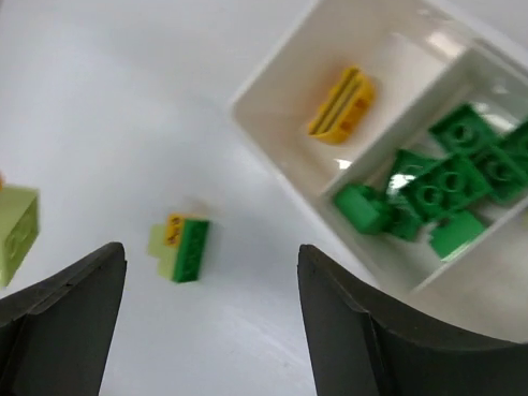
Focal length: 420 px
- Suppose you stand behind the camera facing the same way. Which shoulder, left or right, is the green brick near (8,222) farther from?
- Right
- If you stood behind the camera looking the way it points, which hand would be on the side of the white plastic tray near (375,20): right or left?
- Right
